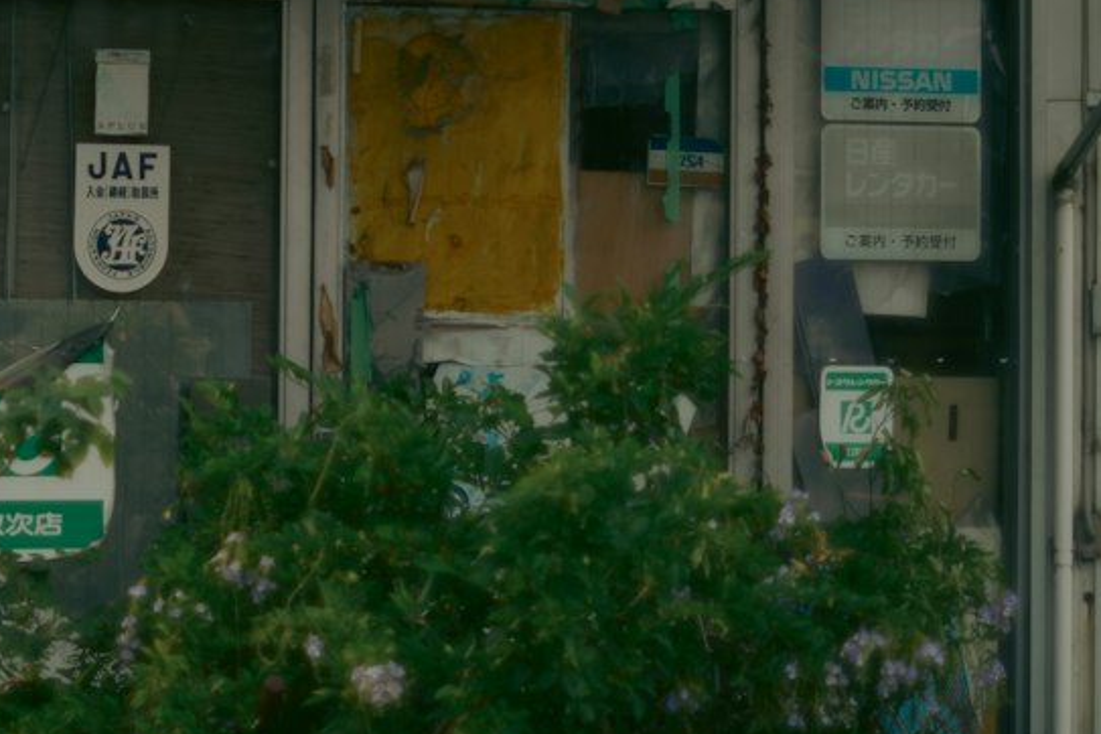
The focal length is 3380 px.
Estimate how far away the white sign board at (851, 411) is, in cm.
1044.5
